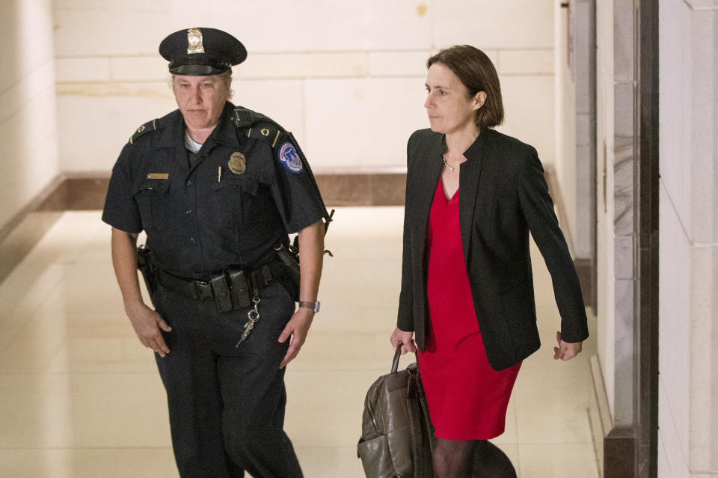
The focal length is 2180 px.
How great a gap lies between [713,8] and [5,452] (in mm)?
5584

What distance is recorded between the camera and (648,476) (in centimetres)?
757

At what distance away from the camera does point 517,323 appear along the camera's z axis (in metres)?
6.41

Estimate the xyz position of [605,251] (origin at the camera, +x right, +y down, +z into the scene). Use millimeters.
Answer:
(1074, 55, 9492)

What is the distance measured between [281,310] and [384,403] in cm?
57

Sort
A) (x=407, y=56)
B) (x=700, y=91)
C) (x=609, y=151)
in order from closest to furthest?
(x=700, y=91)
(x=609, y=151)
(x=407, y=56)

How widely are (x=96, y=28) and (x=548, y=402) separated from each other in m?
9.97

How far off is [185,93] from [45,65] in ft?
40.2

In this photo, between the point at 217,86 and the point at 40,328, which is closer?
the point at 217,86

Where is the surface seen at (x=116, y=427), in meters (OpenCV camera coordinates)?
(-1.11, 0.86, 9.96)

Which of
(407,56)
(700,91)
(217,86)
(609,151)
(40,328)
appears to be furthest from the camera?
(407,56)

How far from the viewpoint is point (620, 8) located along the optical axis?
327 inches

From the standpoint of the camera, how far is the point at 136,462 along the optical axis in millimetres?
9172

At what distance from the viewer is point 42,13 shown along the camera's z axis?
18453mm

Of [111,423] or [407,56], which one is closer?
[111,423]

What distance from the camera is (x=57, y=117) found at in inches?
771

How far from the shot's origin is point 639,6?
751 centimetres

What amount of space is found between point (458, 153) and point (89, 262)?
9952 mm

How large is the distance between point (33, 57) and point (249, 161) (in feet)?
37.7

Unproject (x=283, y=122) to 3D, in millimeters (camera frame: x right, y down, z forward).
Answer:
(-686, -1054, 19672)

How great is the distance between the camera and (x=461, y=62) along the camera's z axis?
6293 millimetres

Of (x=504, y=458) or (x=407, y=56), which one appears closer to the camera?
(x=504, y=458)

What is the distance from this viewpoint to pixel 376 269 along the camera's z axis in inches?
609
